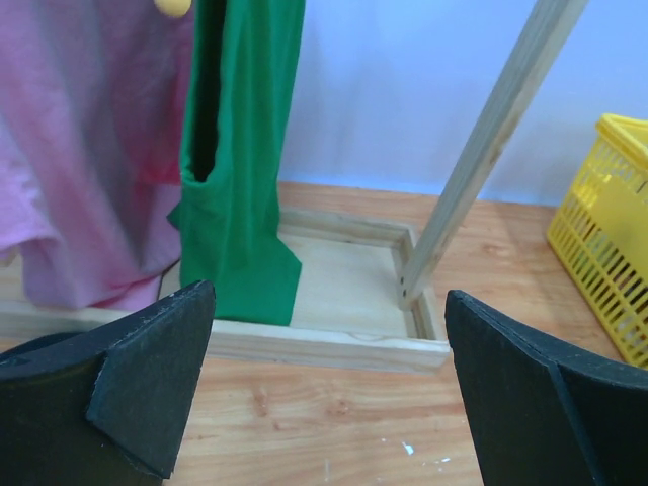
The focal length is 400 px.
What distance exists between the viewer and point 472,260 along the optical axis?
2.233 feet

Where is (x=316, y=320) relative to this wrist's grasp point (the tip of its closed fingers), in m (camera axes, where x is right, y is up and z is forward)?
(-0.017, -0.078, 0.368)

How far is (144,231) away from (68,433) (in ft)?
1.479

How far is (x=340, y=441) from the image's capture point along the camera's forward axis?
16.39 inches

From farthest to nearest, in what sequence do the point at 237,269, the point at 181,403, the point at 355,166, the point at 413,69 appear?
the point at 355,166, the point at 413,69, the point at 237,269, the point at 181,403

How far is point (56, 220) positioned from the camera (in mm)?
313

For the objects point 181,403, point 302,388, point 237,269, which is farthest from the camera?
point 237,269

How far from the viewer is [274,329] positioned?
1.437 feet

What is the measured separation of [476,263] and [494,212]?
0.186m

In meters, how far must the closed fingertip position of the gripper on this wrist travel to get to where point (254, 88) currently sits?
0.210

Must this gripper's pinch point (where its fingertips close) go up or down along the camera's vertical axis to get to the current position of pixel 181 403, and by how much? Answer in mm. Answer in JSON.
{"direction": "down", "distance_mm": 30}

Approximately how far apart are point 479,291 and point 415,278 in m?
0.168

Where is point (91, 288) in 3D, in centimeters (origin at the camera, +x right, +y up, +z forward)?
(-24.9, -4.3, 40.8)

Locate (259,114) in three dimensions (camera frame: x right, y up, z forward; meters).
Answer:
(-0.059, 0.111, 0.332)

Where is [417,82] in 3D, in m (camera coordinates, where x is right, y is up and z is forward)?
(0.147, 0.276, 0.662)

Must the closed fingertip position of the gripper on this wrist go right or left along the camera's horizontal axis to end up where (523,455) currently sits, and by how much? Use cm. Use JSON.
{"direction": "right", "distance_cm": 4.4}

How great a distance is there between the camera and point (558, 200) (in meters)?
0.897

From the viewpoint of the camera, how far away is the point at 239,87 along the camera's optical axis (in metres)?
0.256

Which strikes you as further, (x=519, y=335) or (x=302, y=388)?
(x=302, y=388)

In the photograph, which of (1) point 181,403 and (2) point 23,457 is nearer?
(2) point 23,457

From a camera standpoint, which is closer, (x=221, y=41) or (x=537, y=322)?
(x=221, y=41)

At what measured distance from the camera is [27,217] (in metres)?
0.269

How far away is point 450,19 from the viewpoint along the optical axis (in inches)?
23.64

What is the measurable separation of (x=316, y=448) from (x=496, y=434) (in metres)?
0.349

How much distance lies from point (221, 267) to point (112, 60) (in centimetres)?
20.6

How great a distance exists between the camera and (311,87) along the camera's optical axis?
0.642m
